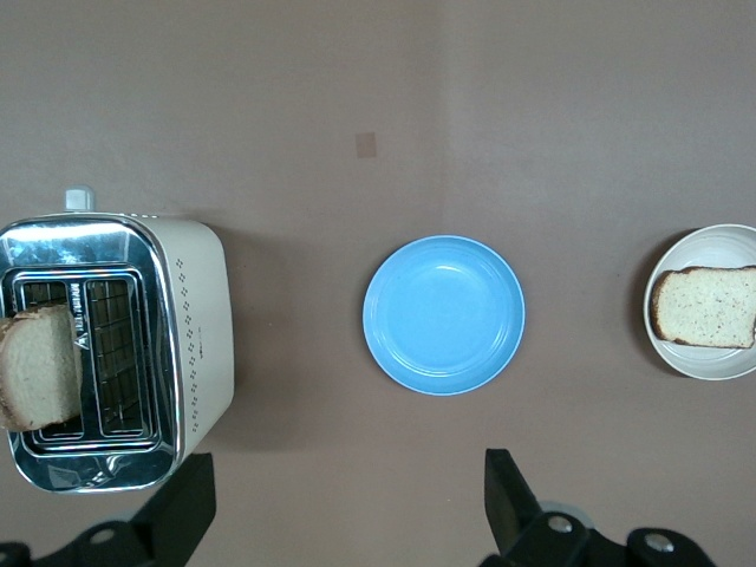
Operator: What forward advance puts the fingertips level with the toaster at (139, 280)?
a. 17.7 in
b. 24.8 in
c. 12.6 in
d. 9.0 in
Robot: d
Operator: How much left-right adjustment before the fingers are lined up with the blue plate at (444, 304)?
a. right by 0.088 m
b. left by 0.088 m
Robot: a
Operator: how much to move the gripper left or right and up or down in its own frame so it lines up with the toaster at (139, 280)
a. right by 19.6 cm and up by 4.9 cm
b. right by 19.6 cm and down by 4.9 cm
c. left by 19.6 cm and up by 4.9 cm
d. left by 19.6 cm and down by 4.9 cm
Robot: c
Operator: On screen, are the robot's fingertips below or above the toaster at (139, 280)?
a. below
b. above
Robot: a
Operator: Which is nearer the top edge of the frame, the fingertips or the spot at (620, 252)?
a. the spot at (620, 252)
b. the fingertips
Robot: a
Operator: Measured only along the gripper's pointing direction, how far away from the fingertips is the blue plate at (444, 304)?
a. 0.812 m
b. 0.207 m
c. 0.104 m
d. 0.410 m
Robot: d
